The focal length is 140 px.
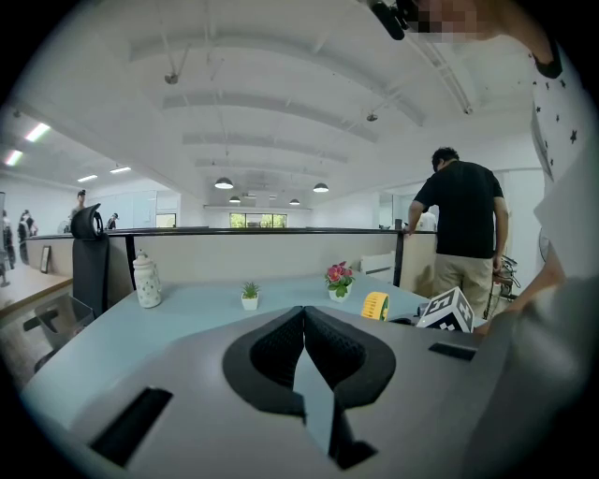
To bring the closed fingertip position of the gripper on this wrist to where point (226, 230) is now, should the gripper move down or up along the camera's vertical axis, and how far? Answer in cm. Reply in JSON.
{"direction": "up", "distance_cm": 8.6}

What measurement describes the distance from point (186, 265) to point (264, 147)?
4359 millimetres

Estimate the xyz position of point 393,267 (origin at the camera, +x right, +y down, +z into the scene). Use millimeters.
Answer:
(747, 238, 989)

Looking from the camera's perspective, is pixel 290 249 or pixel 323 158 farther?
pixel 323 158

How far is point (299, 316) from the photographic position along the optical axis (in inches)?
3.72

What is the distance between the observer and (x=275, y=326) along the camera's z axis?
2.92 inches

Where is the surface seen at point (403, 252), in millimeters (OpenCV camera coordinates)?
(906, 130, 1060)

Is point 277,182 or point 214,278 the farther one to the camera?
point 277,182

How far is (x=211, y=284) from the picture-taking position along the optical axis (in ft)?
1.874

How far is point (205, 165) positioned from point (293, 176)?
3406 millimetres

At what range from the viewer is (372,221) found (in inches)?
170.63

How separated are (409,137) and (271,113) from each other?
11.627 ft

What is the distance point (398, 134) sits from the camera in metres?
2.898

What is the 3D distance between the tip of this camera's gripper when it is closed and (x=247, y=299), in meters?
0.380

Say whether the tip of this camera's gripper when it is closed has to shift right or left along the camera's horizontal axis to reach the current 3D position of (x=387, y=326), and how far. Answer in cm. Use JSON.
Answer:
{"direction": "right", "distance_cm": 4.3}

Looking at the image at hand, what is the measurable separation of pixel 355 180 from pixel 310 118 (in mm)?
2774

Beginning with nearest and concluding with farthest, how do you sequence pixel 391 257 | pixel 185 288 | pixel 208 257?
1. pixel 185 288
2. pixel 208 257
3. pixel 391 257

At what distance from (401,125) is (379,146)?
1037 mm

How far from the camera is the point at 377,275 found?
917 mm

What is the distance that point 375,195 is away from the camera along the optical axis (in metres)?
4.241

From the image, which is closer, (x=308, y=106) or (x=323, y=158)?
(x=308, y=106)

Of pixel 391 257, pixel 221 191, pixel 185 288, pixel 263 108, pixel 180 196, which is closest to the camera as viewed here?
pixel 185 288

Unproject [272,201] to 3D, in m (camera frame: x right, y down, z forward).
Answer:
(-1.174, -1.568, 6.007)

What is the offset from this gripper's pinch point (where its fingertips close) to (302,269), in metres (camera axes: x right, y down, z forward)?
(0.009, 0.127, 0.654)

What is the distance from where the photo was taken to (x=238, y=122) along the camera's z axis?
2.786 m

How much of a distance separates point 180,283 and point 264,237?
0.481 m

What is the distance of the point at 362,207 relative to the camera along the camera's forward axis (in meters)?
4.593
